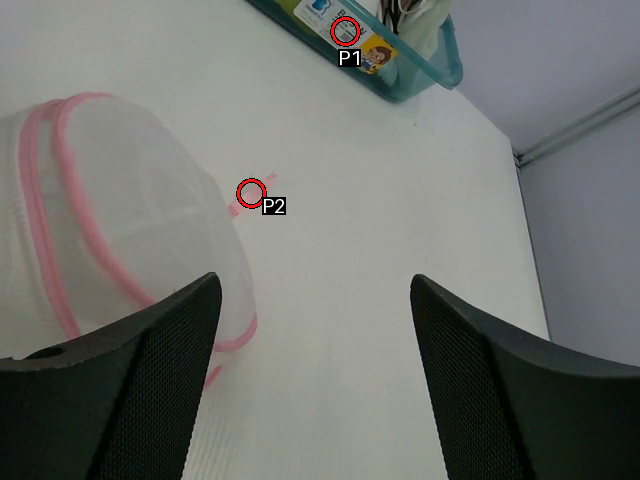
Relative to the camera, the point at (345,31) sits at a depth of 17 in.
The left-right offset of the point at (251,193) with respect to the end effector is 2 in left.
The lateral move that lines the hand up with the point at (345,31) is 1 in right.
